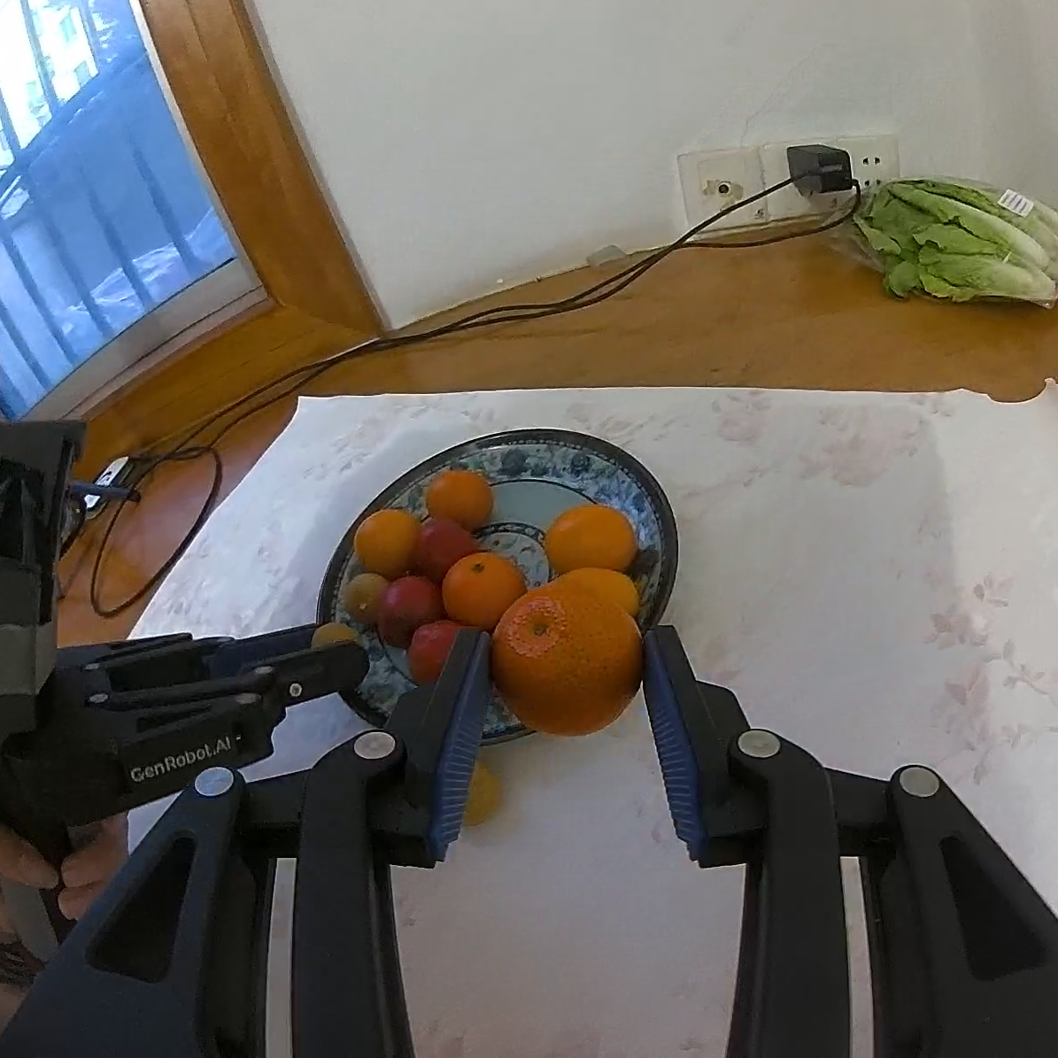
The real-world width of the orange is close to 3.2 cm.
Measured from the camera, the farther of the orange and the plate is the plate.
